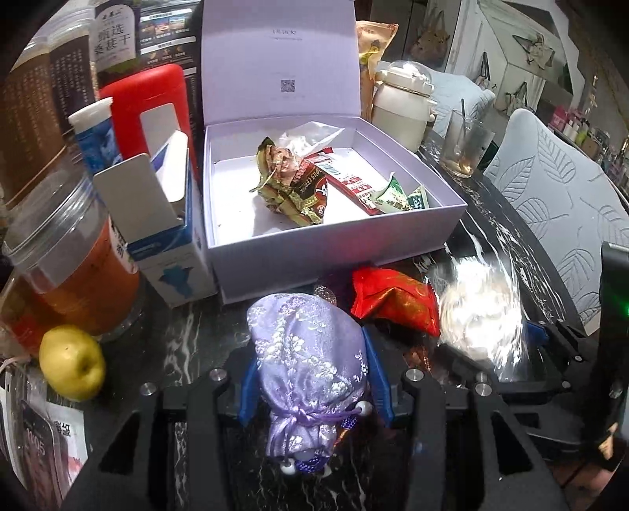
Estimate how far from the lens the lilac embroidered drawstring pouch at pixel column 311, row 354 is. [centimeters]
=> 8.6 cm.
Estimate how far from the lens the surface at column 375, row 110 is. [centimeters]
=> 31.7 cm.
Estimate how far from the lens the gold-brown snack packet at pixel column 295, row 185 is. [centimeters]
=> 19.2 cm.
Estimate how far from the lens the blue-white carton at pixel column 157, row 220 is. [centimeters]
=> 10.3 cm.
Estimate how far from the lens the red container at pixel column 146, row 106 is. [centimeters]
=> 12.9 cm.
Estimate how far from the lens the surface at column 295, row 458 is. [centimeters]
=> 6.7 cm.
